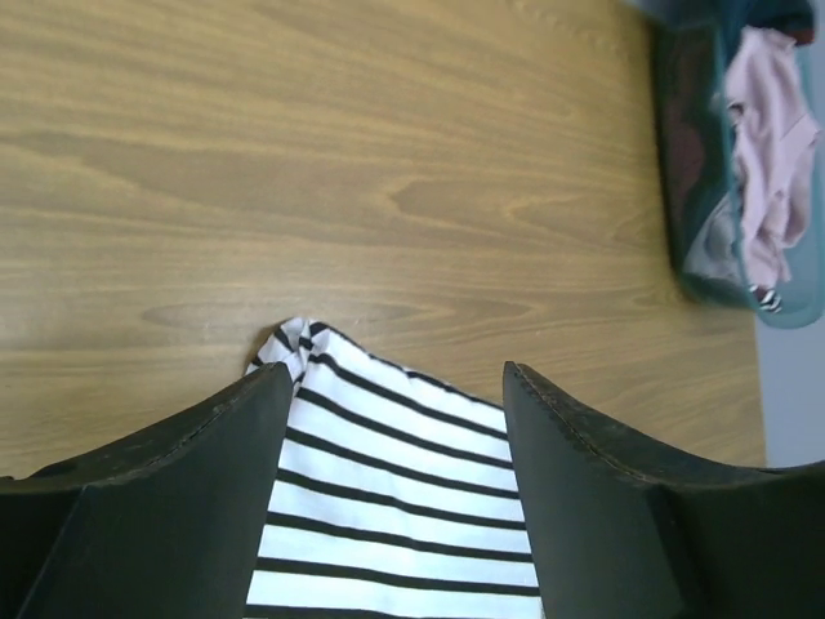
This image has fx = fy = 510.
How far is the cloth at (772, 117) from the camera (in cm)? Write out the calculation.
Physical span ≈ 25.3 cm
Edges: (764, 29), (789, 278)
Span in pixels = √((789 - 764)² + (278 - 29)²) = 250 px
Distance from the camera = focal length · physical span / span in pixels = 510 · 25.3 / 250 = 51.6 cm
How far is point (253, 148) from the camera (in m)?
0.263
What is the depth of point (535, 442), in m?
0.111
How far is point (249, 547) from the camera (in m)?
0.113
